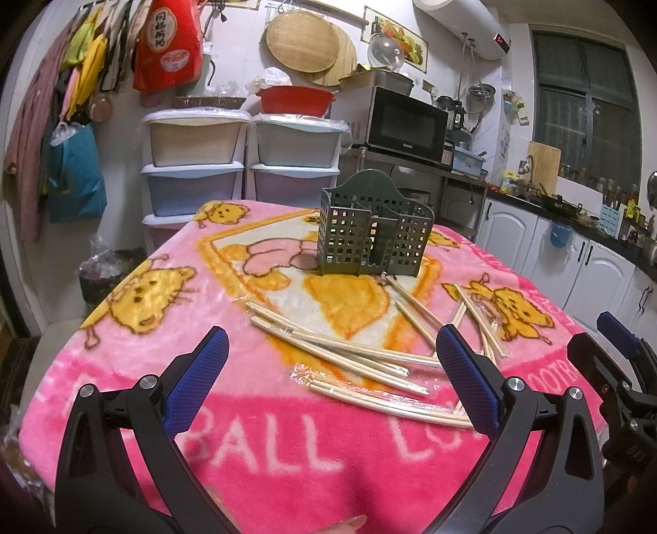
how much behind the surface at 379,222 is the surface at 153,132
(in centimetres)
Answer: 19.4 centimeters
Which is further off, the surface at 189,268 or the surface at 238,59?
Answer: The surface at 238,59
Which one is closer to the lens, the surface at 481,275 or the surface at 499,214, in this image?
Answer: The surface at 481,275
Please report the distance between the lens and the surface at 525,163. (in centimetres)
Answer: 136.1 centimeters
